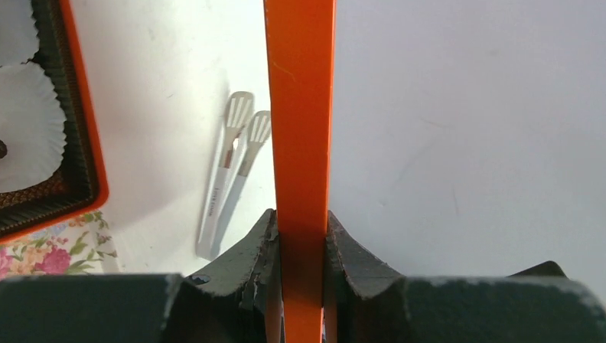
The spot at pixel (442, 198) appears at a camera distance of 637 millimetres.
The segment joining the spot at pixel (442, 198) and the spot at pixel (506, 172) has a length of 121 millimetres.
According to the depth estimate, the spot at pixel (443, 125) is 584 millimetres from the camera.
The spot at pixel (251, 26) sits 505 millimetres from the camera.
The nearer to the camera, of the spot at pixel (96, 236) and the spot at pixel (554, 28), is the spot at pixel (96, 236).
